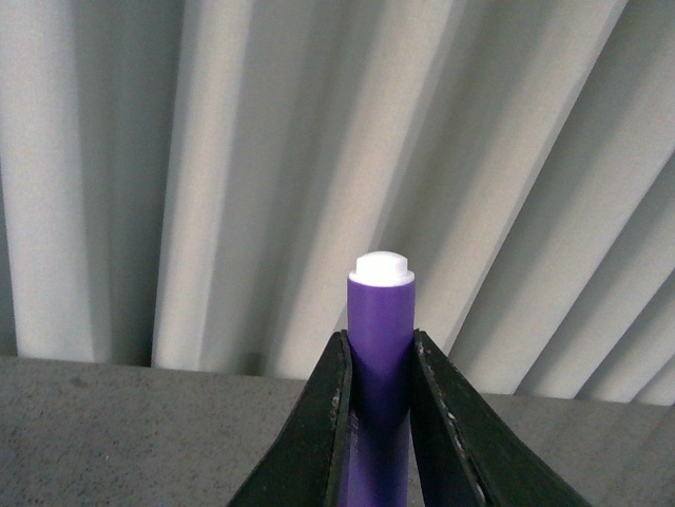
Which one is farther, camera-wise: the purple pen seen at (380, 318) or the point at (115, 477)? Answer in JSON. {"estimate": "point at (115, 477)"}
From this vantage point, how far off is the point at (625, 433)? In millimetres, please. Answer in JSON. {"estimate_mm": 559}
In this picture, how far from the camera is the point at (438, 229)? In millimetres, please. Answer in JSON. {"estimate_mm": 434}
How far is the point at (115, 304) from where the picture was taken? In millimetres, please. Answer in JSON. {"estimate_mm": 399}
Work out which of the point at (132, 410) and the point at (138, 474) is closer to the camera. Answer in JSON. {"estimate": "point at (138, 474)"}
